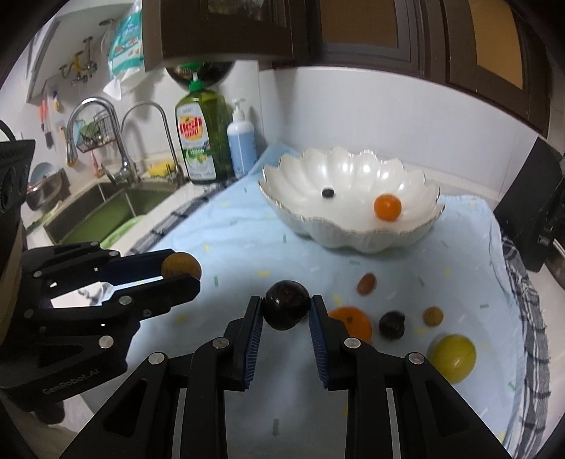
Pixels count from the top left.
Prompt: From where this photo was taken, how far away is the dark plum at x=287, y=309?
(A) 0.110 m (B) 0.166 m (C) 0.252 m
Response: (A) 0.110 m

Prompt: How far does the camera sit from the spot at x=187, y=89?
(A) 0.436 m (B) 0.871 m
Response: (A) 0.436 m

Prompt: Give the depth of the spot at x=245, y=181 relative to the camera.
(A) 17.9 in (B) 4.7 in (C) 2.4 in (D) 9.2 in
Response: (A) 17.9 in

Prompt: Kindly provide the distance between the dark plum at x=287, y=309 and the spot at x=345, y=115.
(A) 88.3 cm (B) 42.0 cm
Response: (B) 42.0 cm

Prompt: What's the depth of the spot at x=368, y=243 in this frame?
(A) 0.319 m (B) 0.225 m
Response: (B) 0.225 m

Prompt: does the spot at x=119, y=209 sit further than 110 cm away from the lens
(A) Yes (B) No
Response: (B) No

